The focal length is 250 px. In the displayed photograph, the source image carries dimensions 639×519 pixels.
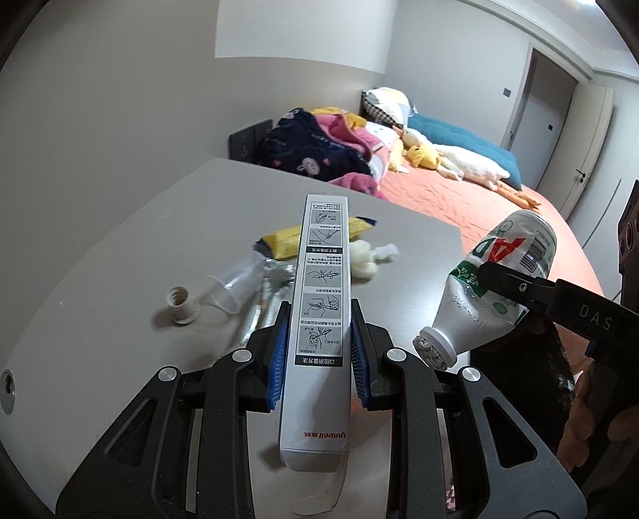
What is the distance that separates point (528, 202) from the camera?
1.216 m

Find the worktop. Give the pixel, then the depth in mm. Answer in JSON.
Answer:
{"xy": [120, 247], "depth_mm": 257}

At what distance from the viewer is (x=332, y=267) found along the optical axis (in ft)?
0.398

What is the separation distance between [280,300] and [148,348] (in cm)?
14.5

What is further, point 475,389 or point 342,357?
point 342,357

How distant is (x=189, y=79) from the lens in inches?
11.64

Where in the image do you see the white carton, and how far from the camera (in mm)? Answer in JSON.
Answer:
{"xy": [322, 319], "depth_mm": 106}

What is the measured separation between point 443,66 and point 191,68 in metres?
2.832

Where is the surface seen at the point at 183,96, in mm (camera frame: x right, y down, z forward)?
(-234, -265, 306)

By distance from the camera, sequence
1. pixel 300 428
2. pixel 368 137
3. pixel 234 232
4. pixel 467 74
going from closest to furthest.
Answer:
pixel 300 428 → pixel 234 232 → pixel 368 137 → pixel 467 74

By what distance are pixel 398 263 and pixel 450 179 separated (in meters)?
1.251

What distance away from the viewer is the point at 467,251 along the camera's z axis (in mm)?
818

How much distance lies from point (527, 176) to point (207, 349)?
184.75 inches

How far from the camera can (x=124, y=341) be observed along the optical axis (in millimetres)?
175

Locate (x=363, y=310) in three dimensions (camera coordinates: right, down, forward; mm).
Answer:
(43, 58, 245)

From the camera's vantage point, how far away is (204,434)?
44 mm

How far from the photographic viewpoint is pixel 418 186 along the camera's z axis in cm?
111.6

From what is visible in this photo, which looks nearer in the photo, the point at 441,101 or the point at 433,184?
the point at 433,184

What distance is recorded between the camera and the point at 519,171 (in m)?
2.970
